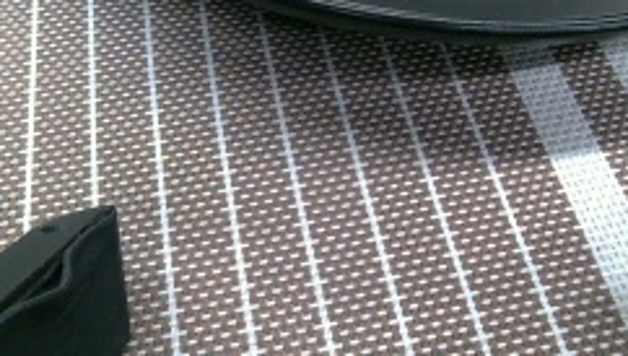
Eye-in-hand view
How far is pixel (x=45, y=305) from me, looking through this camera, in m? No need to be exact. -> 0.07 meters.
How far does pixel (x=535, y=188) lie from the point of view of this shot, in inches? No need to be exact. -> 4 inches.
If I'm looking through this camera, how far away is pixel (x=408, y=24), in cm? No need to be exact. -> 10 centimeters.
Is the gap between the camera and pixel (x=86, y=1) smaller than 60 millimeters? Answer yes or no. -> No.
